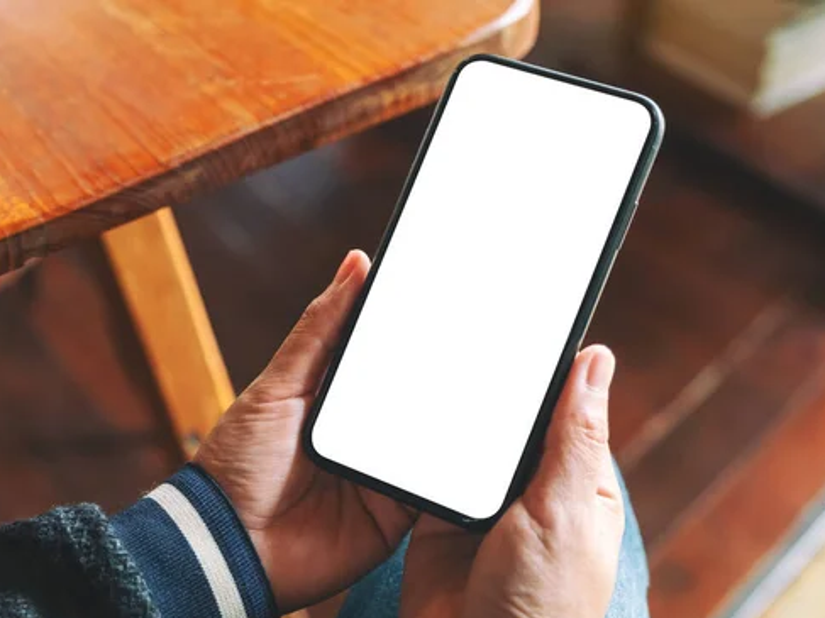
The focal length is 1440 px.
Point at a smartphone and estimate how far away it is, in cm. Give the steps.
Location: (481, 286)
Opposite edges: (393, 496), (573, 77)
Size in pixels = √((573 - 393)² + (496 - 77)²) = 456 px
Real size ≈ 14.8 cm
Depth = focal length × real size / size in pixels = 1440 × 14.8 / 456 = 46.7 cm
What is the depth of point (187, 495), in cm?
45.2
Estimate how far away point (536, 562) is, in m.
0.43
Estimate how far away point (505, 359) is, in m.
0.46
